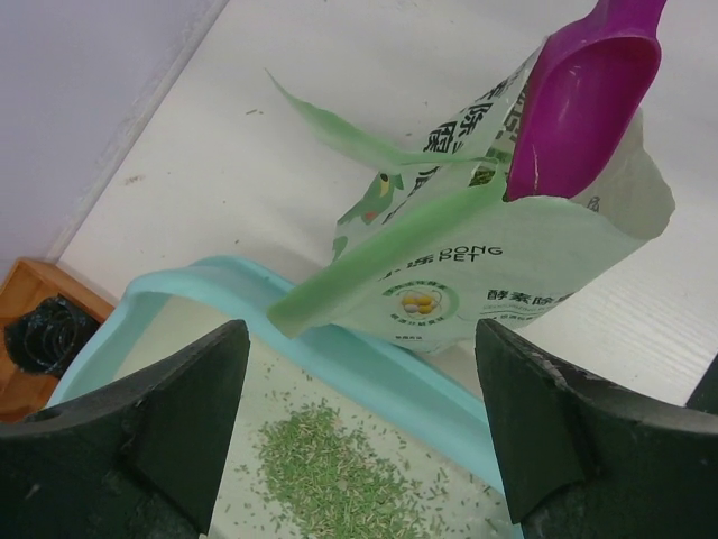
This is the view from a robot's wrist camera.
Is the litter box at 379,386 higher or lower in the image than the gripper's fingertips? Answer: lower
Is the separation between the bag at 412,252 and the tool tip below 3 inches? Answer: yes
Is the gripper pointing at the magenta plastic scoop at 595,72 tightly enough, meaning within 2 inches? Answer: no
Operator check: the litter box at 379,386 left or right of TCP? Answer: right
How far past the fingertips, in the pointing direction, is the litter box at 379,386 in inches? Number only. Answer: 2
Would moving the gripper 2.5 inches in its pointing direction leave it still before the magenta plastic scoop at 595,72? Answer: yes
